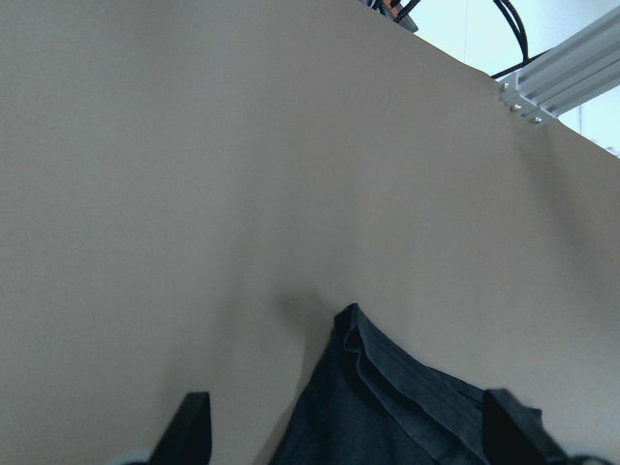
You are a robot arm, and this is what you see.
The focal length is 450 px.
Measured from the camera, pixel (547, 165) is 18.4 in away.
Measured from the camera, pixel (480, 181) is 16.4 in away.
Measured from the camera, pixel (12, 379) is 8.5 in away.
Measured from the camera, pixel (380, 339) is 12.3 in away.
